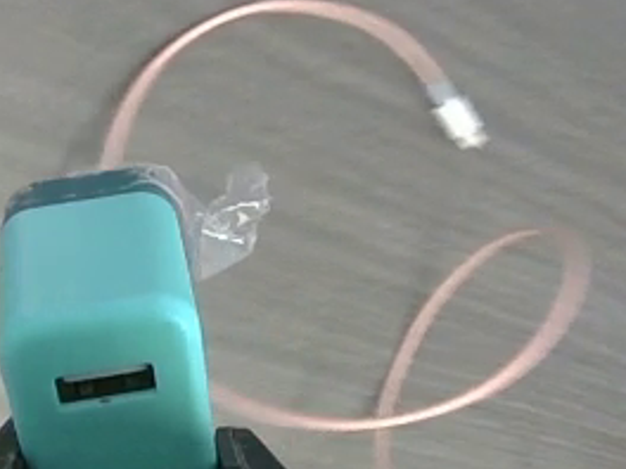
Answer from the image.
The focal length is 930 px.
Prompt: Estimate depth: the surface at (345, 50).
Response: Maybe 35.6 cm.

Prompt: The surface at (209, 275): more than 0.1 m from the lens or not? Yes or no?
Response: Yes.

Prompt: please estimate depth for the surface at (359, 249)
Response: I'd estimate 36.7 cm.

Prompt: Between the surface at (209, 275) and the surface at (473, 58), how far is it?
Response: Best guess: 14.2 cm.

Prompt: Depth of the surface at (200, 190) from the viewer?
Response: I'd estimate 32.6 cm.

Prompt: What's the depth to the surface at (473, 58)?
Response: Depth: 39.0 cm.

